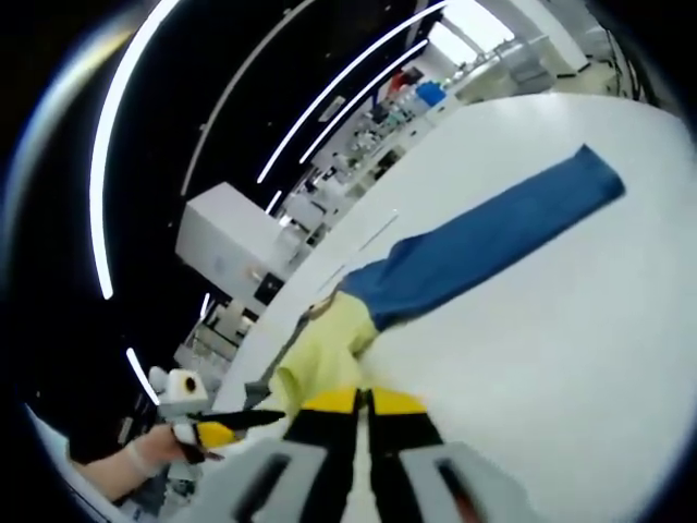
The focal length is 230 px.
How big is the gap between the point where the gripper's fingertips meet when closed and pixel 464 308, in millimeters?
92

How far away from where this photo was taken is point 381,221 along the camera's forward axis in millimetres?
518

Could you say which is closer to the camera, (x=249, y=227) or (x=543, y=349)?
(x=543, y=349)

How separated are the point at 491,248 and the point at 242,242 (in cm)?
305.5

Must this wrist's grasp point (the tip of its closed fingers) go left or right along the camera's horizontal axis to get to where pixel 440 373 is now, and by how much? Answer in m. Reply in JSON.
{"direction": "right", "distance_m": 0.048}

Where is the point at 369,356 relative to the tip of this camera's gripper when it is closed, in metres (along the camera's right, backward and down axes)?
(0.000, -0.111, 0.029)

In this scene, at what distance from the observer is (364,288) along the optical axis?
13.74 inches

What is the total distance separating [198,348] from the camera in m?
4.767

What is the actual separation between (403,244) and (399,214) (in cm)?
16.3

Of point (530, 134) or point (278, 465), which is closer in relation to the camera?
point (278, 465)

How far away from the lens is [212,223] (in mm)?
2521

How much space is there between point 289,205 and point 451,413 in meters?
2.648

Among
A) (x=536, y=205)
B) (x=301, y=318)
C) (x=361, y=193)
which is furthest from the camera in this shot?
(x=361, y=193)

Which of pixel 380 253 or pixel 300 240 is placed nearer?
pixel 380 253

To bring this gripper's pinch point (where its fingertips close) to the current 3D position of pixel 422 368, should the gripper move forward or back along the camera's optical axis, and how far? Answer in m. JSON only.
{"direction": "forward", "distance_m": 0.041}

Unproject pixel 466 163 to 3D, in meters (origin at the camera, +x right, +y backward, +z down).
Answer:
(0.188, -0.333, -0.202)

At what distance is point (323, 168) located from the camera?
595.3 cm

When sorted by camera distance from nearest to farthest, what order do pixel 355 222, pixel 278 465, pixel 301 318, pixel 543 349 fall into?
pixel 278 465, pixel 543 349, pixel 301 318, pixel 355 222

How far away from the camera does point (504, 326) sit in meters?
0.128

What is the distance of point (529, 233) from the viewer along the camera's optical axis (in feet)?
0.501

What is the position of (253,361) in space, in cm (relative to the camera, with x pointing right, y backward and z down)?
(-42.1, -79.8, 32.6)

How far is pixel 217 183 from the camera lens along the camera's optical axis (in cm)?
299.3

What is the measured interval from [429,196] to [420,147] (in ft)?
1.640

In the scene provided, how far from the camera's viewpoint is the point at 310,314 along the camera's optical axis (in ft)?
1.597

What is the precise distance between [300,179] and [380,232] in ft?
20.688

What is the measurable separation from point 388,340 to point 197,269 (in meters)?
3.808

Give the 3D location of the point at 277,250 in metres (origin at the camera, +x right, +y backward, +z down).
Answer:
(-1.143, -3.023, -0.405)
